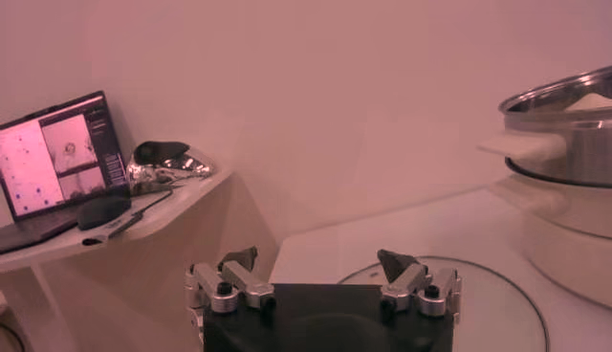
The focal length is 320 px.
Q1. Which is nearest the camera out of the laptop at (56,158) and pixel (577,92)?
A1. Going with pixel (577,92).

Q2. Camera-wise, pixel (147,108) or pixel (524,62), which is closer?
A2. Pixel (524,62) is nearer the lens.

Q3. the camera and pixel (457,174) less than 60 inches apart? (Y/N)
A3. Y.

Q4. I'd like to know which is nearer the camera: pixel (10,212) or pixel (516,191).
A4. Should be pixel (516,191).

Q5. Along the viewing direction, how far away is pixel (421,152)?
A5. Roughly 27.3 inches from the viewpoint.

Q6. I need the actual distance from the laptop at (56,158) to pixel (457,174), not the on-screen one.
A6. The distance is about 36.5 inches.

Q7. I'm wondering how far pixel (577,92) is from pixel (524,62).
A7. About 9.3 inches.

